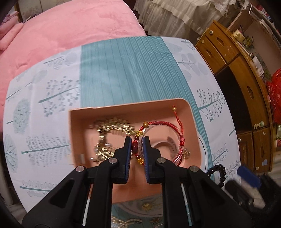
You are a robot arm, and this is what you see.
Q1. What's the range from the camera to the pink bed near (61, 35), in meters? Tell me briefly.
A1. From the viewpoint of this photo, the pink bed near (61, 35) is 0.407 meters away.

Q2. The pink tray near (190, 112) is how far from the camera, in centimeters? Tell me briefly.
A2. Relative to the camera, the pink tray near (190, 112) sits at a depth of 17.2 centimeters.

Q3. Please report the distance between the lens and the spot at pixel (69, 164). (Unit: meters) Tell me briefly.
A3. The distance from the camera to the spot at pixel (69, 164) is 0.152 meters.

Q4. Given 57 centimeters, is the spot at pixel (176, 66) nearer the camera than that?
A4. yep

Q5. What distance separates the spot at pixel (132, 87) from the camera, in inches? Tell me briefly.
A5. The spot at pixel (132, 87) appears at a camera distance of 8.6 inches.

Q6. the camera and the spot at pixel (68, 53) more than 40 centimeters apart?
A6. nope

